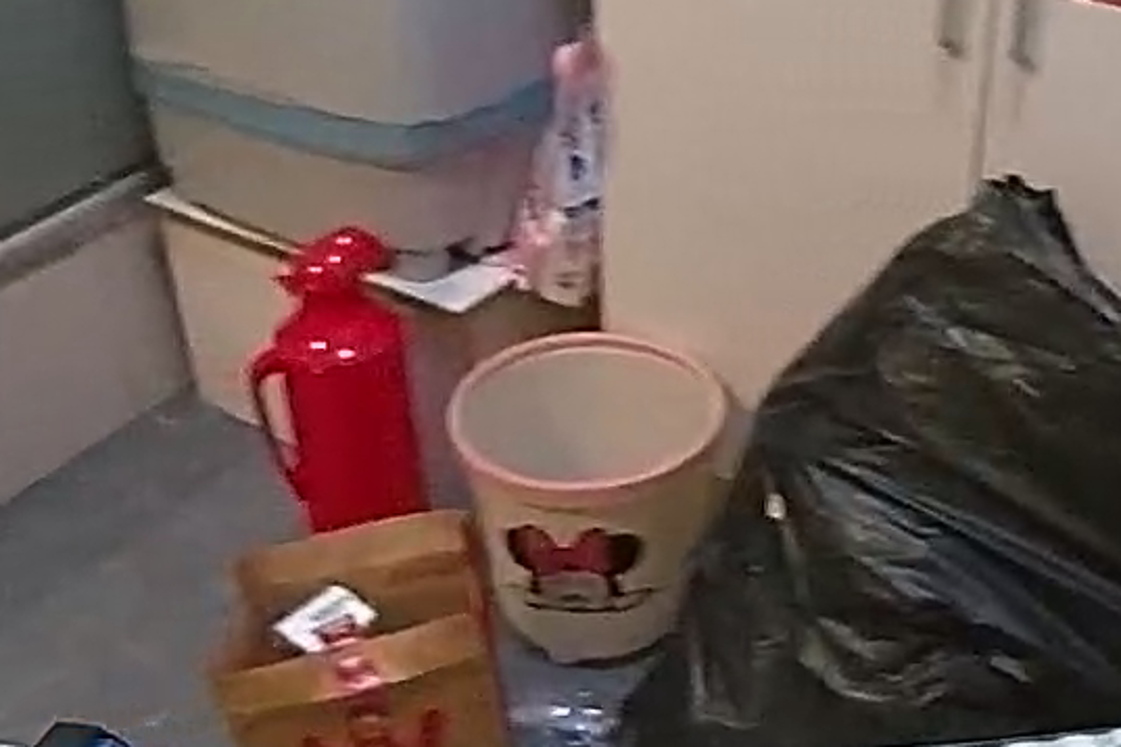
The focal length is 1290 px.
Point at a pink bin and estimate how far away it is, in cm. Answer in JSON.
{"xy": [587, 489], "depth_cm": 101.5}
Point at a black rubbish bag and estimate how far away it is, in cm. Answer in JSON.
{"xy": [952, 489], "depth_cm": 87.5}
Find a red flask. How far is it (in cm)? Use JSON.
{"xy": [328, 380], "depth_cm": 107.8}
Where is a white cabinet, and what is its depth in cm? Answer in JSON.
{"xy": [1036, 115], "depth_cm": 87.5}
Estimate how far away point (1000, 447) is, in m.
0.855
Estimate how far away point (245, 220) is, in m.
1.281
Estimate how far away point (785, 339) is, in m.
1.098
